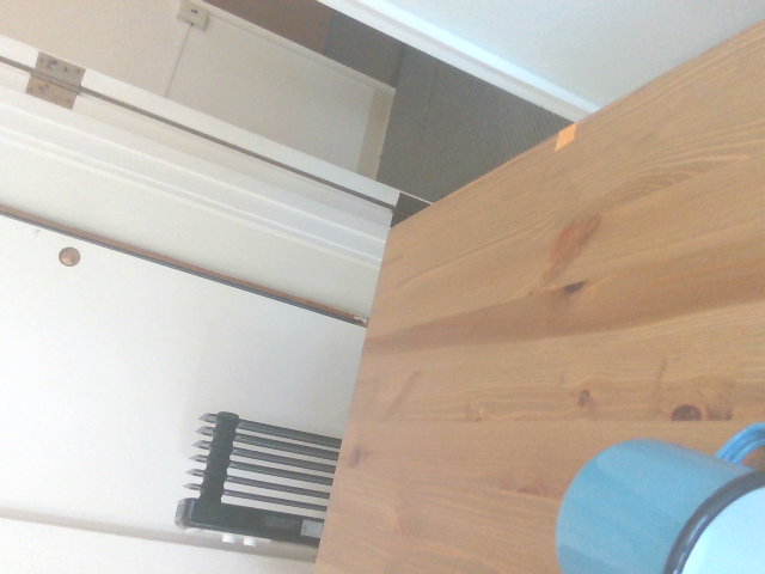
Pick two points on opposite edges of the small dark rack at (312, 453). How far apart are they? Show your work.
Real size ≈ 31.9 cm
Opposite edges: (245, 536), (270, 425)
Size in the image = √((270 - 245)² + (536 - 425)²) = 114 px
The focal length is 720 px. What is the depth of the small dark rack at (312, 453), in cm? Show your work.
Distance from the camera = focal length · real size / size in the image = 720 · 31.9 / 114 = 201.5 cm
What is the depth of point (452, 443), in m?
0.557
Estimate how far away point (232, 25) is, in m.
3.124
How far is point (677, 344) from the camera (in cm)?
38.3
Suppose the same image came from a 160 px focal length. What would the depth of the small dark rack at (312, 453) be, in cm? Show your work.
Distance from the camera = focal length · real size / size in the image = 160 · 31.9 / 114 = 44.8 cm
